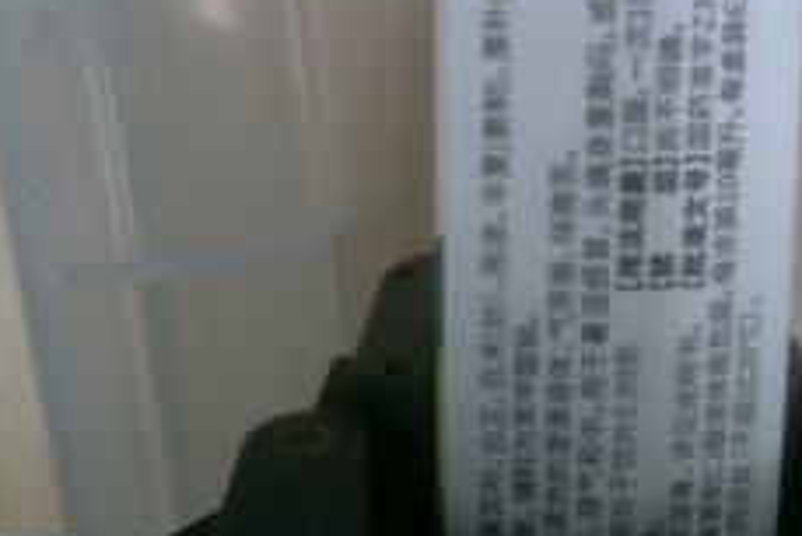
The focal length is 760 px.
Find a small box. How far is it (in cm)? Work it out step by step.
Location: (618, 246)
Opposite edges: (443, 262), (793, 262)
Span in the image = 793 − 443 = 350 px
Physical span ≈ 3.0 cm
Distance from the camera = focal length × physical span ÷ span in the image = 760 × 3.0 ÷ 350 = 6.5 cm
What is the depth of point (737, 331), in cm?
6.6
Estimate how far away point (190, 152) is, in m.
0.168
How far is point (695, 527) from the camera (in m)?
0.068
